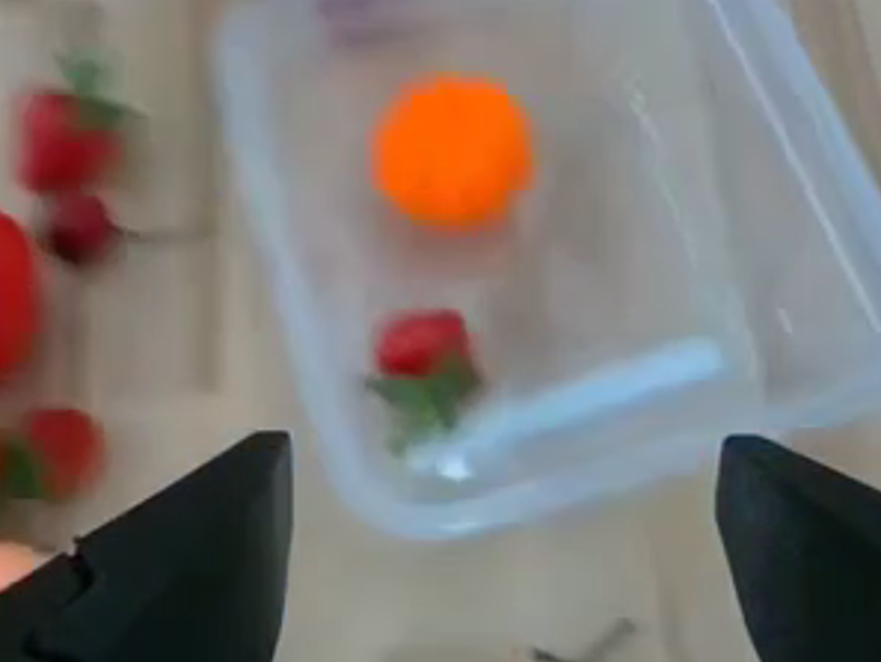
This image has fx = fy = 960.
| width (the orange ball at pixel (452, 149)) | 5.1 centimetres. |
| closer to viewer the tupperware at pixel (496, 503) vs the strawberry at pixel (419, 345) | The tupperware. |
